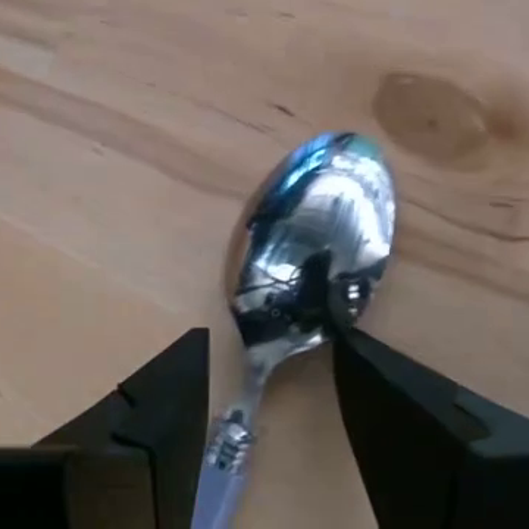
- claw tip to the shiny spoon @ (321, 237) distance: 27 mm
